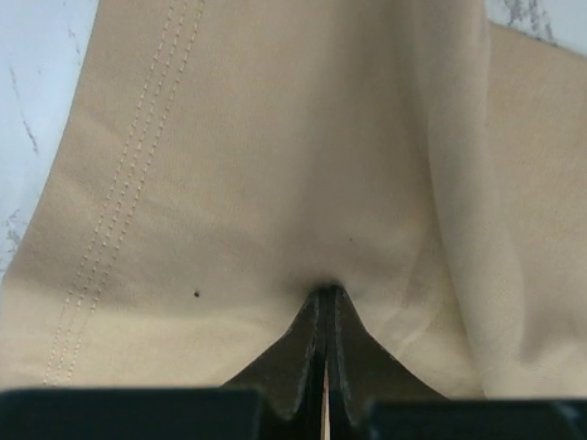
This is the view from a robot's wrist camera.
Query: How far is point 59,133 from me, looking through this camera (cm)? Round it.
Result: About 14 cm.
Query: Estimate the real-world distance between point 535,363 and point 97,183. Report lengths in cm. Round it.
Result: About 14 cm.
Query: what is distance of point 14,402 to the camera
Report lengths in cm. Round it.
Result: About 3 cm.
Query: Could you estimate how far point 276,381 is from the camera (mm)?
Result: About 82 mm.
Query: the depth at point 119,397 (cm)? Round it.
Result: About 3 cm.
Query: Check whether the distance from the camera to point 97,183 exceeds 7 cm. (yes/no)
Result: Yes.
